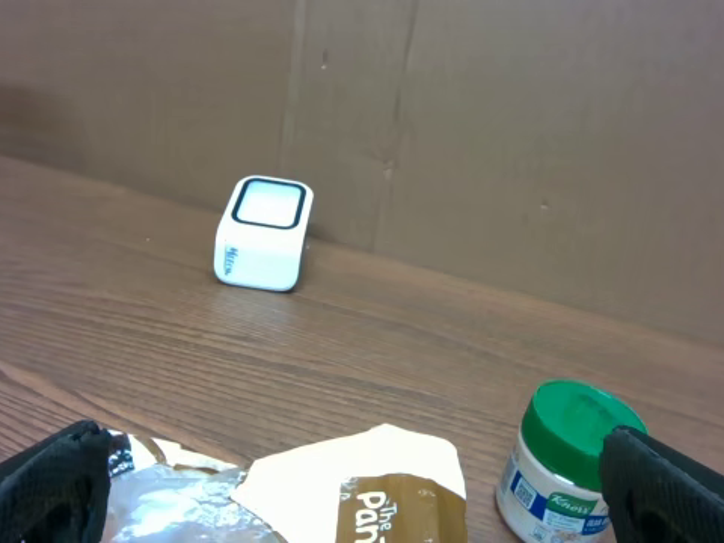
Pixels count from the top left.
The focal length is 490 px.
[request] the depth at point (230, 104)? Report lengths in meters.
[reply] 0.648 m
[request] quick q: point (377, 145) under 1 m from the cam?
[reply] yes
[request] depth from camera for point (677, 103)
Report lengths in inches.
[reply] 19.2 in
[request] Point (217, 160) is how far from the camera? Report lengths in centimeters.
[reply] 68.6 cm
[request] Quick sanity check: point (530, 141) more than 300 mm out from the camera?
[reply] yes
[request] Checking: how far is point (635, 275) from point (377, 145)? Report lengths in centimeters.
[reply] 34.0 cm
